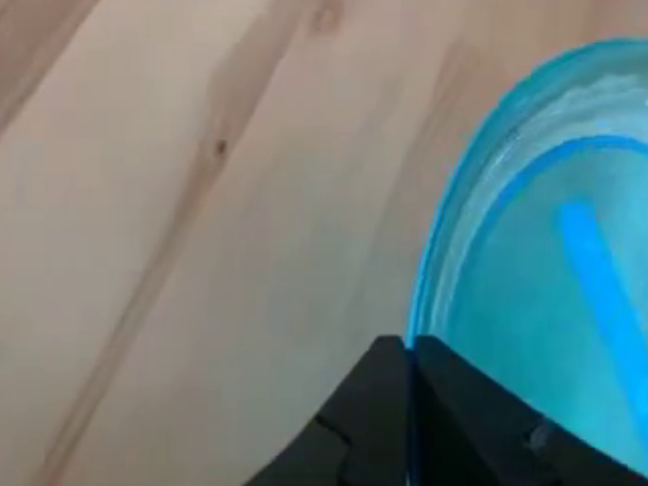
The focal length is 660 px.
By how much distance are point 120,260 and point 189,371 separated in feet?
0.096

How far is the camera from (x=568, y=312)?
188mm

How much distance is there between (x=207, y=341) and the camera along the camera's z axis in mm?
152

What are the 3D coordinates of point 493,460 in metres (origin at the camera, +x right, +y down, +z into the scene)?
(0.017, 0.022, 0.065)

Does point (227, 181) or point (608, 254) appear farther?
point (608, 254)

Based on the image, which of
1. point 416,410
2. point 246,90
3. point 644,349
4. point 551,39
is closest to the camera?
point 416,410

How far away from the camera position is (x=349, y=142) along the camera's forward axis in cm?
18.1

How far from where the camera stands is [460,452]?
7.3 cm

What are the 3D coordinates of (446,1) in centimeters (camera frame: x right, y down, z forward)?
(3.9, -7.8, 21.0)

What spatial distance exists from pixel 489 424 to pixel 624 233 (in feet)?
0.488

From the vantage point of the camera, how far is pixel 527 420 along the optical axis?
73mm

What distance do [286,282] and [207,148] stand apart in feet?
0.126

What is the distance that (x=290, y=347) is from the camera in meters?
0.160

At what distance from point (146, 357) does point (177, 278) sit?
0.76 inches

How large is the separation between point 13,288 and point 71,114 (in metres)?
0.042

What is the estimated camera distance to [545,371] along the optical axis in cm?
18.0

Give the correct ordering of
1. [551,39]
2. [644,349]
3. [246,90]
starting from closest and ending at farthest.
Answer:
[246,90], [644,349], [551,39]

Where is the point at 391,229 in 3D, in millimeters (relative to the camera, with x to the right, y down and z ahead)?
(19, -4, 180)

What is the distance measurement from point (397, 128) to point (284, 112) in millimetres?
35

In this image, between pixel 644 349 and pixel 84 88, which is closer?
pixel 84 88

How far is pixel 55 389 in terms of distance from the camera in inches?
5.36

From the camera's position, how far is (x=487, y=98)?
20.7 cm

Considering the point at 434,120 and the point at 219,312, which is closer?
the point at 219,312
